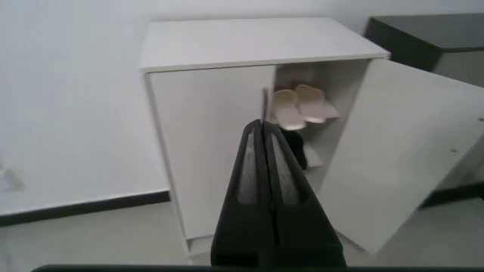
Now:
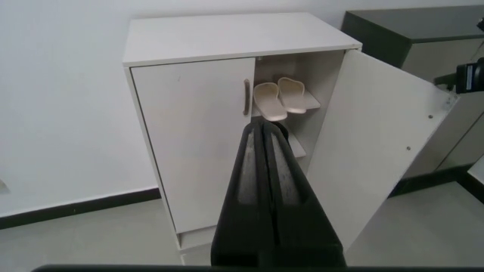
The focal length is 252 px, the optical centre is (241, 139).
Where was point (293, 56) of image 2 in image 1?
[312, 62]
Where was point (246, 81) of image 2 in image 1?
[265, 89]
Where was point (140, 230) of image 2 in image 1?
[149, 232]
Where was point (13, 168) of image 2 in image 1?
[28, 166]
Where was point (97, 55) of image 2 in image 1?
[114, 57]
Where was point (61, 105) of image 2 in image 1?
[77, 106]
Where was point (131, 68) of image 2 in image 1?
[148, 73]
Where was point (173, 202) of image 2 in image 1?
[184, 206]
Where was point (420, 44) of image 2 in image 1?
[453, 54]
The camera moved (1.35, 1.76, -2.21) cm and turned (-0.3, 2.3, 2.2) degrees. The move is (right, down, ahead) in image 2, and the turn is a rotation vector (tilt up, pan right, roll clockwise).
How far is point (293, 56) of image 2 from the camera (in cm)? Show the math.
Same point in image 1: (312, 62)
Lens distortion: small
Corrected for the turn = (312, 62) rotated by (0.3, -2.3, -2.2) degrees = (298, 59)
Disparity in x = 298 - 293 = 5 px, too small to triangulate
Depth ≈ 85.4 cm
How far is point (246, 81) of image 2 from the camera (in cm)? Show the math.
Same point in image 1: (265, 89)
Lens distortion: small
Corrected for the turn = (265, 89) rotated by (0.3, -2.3, -2.2) degrees = (253, 87)
Disparity in x = 253 - 246 = 7 px, too small to triangulate
Depth ≈ 53.4 cm
